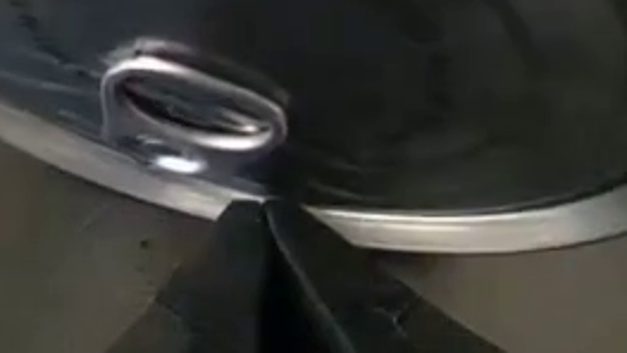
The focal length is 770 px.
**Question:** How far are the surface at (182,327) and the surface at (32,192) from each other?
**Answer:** 2.2 inches

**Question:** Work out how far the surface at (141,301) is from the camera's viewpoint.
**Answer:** 4.4 inches

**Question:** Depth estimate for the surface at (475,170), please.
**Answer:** 3.9 inches

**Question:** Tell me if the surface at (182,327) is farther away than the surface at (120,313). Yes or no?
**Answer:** no

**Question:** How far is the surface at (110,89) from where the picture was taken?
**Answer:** 3.6 inches

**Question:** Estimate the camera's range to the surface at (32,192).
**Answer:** 4.4 inches

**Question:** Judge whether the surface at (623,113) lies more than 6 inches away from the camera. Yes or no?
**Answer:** no

